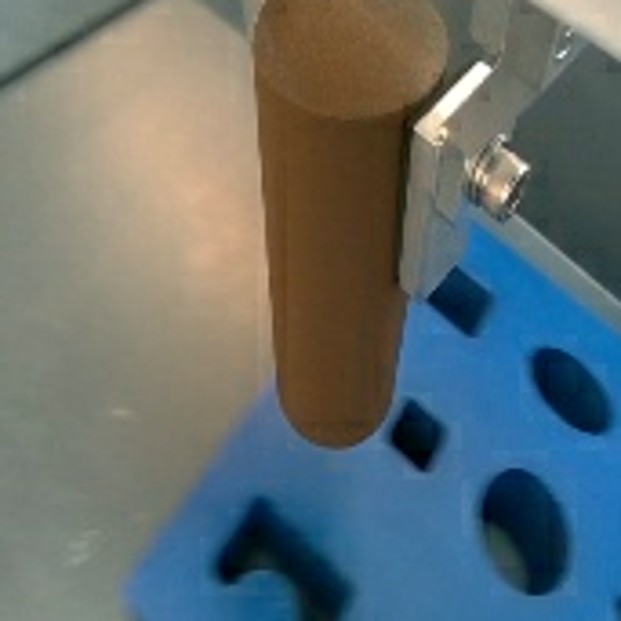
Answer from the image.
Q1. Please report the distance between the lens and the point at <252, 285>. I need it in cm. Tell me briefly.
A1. About 35.0 cm from the camera.

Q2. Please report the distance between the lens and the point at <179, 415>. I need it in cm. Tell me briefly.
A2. About 30.8 cm from the camera.

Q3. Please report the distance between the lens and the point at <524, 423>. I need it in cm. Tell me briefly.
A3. About 26.9 cm from the camera.

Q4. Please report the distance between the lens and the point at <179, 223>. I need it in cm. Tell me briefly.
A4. About 36.5 cm from the camera.

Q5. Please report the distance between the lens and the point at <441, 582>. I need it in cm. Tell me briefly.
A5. About 23.2 cm from the camera.

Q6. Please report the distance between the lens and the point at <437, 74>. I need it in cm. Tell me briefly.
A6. About 10.6 cm from the camera.

